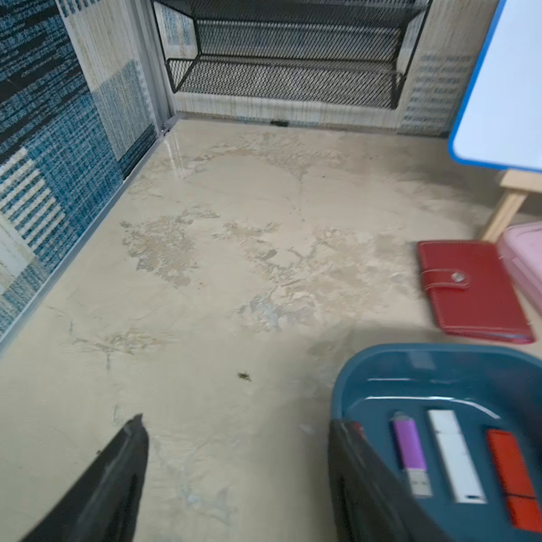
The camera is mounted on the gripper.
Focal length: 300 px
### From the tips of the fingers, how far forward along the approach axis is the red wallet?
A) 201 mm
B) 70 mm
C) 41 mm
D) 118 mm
A

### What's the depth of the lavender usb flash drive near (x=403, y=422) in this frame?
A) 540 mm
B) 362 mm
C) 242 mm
C

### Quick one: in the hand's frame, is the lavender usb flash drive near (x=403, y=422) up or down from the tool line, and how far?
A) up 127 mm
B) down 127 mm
B

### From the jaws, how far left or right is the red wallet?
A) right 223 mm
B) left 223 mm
A

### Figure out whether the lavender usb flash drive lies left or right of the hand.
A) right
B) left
A

